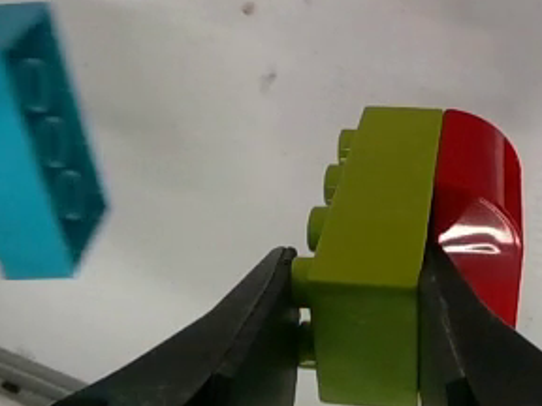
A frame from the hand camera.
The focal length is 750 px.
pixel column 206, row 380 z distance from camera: 8.4 cm
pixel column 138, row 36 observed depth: 30.7 cm
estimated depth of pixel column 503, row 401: 7.1 cm
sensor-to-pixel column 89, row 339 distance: 38.9 cm
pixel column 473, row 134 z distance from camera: 16.1 cm
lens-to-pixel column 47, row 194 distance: 18.8 cm
